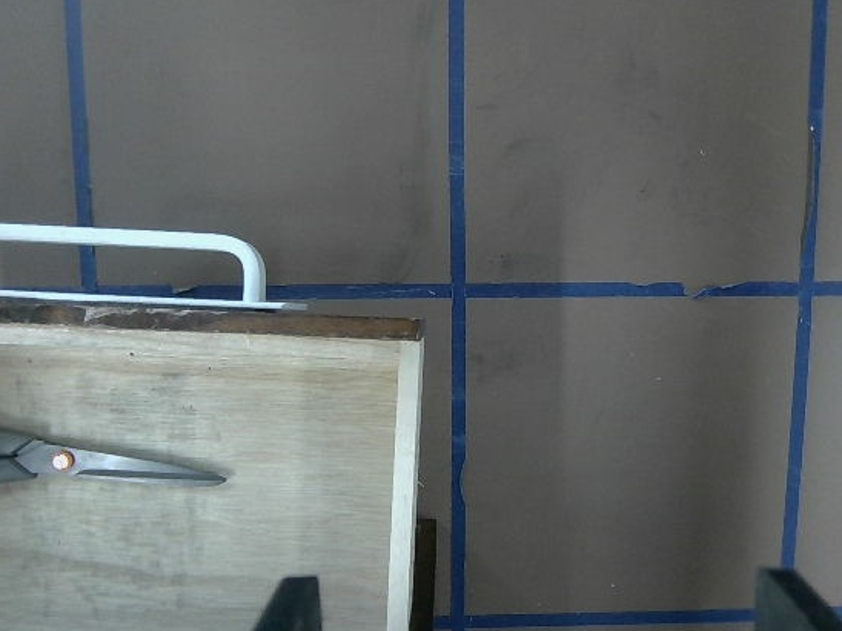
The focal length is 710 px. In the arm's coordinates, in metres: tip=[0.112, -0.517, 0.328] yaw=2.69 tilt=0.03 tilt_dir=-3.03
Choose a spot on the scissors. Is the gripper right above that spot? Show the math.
Scissors: pixel (17, 456)
Spot straight below the gripper: (487, 373)
Gap right in the image ≈ -0.235 m
Gap up in the image ≈ -0.016 m
Image right, in the arm's axes = (cos(yaw), sin(yaw)) = (cos(2.69), sin(2.69)) = (-0.900, 0.436)
Image up, in the arm's axes = (-sin(yaw), cos(yaw)) = (-0.436, -0.900)
Move = gap right × image right + gap up × image up = -0.235 × (-0.900, 0.436) + (-0.016) × (-0.436, -0.900) = (0.218, -0.088) m
Target = tip + move = (0.112, -0.517) + (0.218, -0.088) = (0.330, -0.605) m
Length of the move = √(0.218² + (-0.088)²) = 0.235 m
Lined up (within 0.02 m)? 0.235 ≥ 0.02, so no
